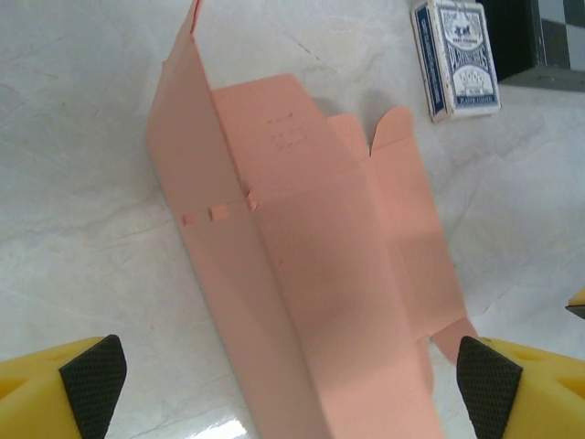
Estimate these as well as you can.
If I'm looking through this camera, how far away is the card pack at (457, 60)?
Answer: 274 mm, roughly.
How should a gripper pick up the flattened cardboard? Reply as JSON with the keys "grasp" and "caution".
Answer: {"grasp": "pinch a raised edge or flap of the cardboard", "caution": "use light force so the thin card does not crease or tear"}
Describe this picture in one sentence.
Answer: An unfolded orange-pink cardboard box lies on a pale marbled surface between two yellow and black gripper fingers, with a small blue and white card pack and a dark checkered object near the top right.
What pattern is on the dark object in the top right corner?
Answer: It has a checkered pattern of dark and lighter squares.
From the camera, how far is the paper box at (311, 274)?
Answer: Depth: 105 mm.
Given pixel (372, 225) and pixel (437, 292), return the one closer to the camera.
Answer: Pixel (372, 225) is closer to the camera.
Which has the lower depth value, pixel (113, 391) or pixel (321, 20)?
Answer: Looks like pixel (113, 391).
